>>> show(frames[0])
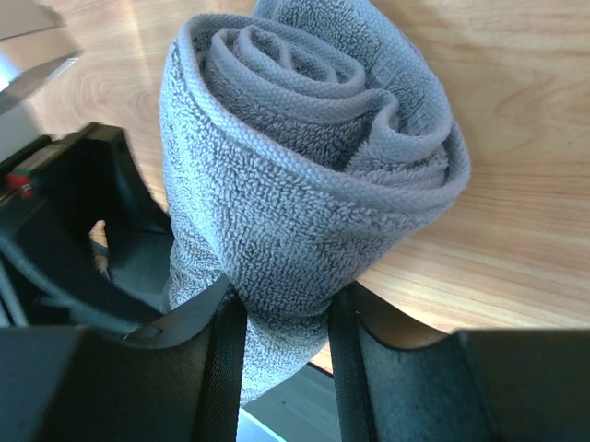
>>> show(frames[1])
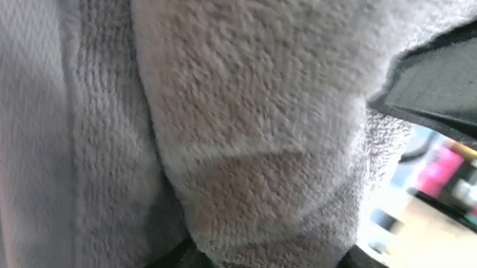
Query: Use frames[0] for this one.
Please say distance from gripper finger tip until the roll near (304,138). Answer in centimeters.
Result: 6.6 cm
